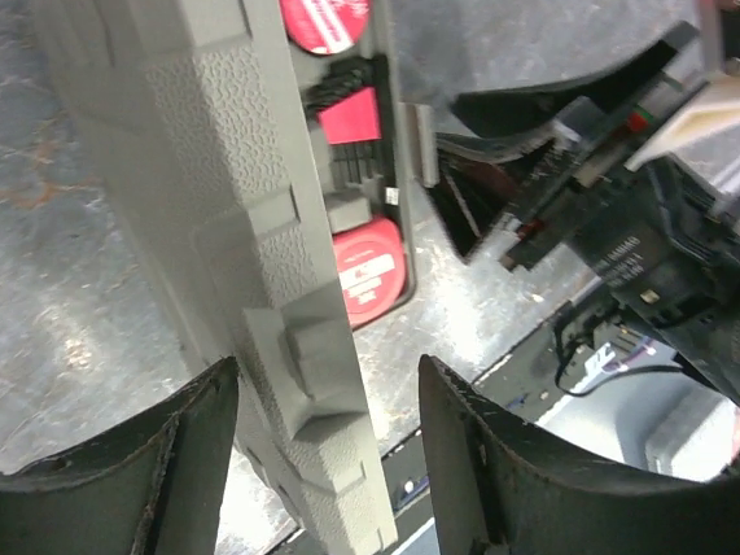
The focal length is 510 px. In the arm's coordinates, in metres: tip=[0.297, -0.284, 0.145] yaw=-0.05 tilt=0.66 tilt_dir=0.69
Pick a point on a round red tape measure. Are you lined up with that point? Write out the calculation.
Round red tape measure: at (324, 20)
Going straight down, the gripper lands at: (327, 368)
Offset right in the image: about 0.061 m
Offset up in the image: about 0.098 m
Image right, in the arm's axes = (cos(yaw), sin(yaw)) = (cos(-0.05), sin(-0.05)) = (0.999, -0.050)
Image up, in the arm's axes = (-sin(yaw), cos(yaw)) = (0.050, 0.999)
Move = offset right * image right + offset up * image up = 0.061 * (0.999, -0.050) + 0.098 * (0.050, 0.999) = (0.066, 0.095) m
New position = tip + move = (0.297, -0.284) + (0.066, 0.095) = (0.363, -0.189) m
Distance to move = sqrt(0.066^2 + 0.095^2) = 0.116 m
Lined up (within 0.02 m)? 0.116 >= 0.02, so no
